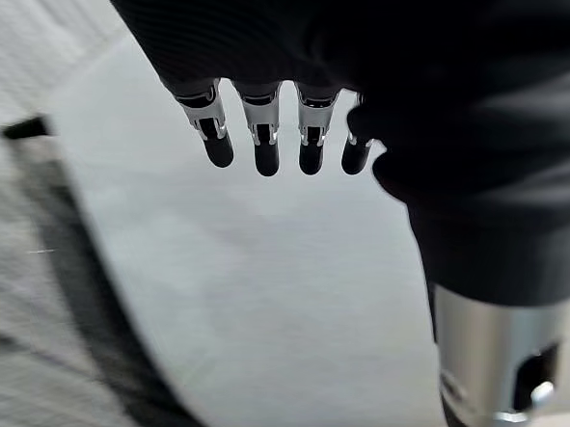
How far from the camera would you say the spot at pixel (177, 53) is? Give it in cm.
8.2cm.
What is the depth value of the spot at pixel (507, 326)? Give it in cm.
6.2cm.
depth of the spot at pixel (208, 34)
Give it in cm.
7.5cm.
